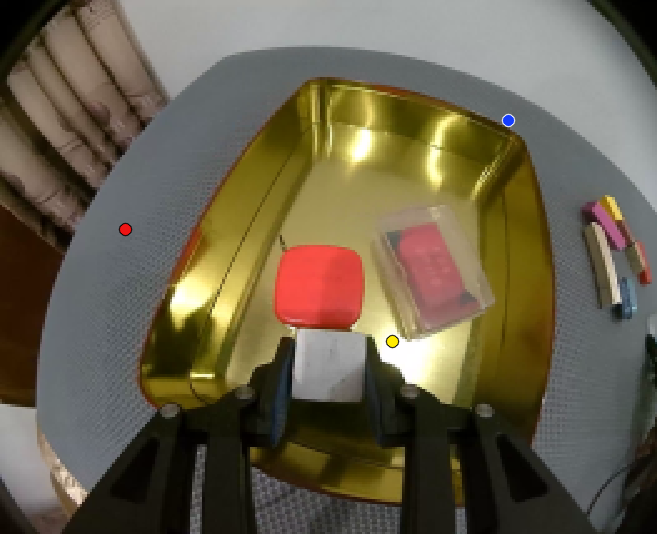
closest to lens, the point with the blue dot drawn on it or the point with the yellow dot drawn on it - the point with the yellow dot drawn on it
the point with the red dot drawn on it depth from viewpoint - 18.7 cm
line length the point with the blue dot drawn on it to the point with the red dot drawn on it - 44.6 cm
